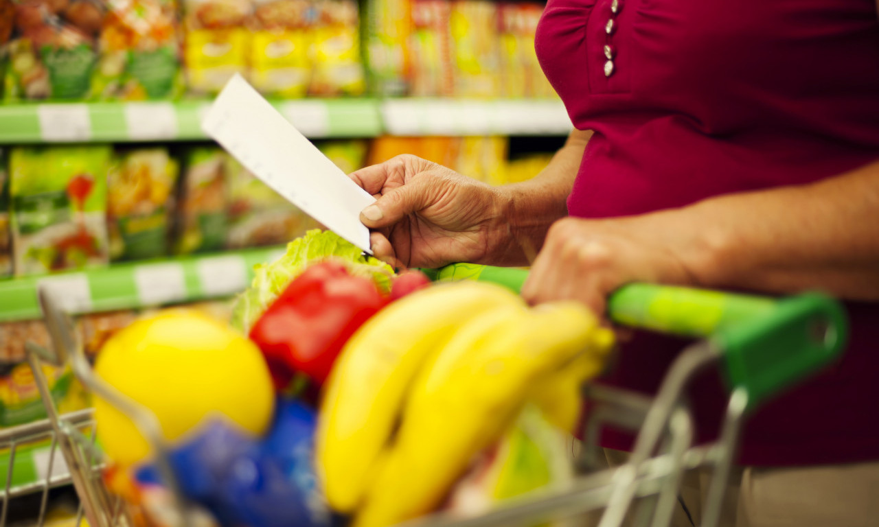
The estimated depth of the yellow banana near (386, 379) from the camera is 21.9 in.
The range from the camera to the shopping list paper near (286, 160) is 34.7 in.
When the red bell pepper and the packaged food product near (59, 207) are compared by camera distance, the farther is the packaged food product.
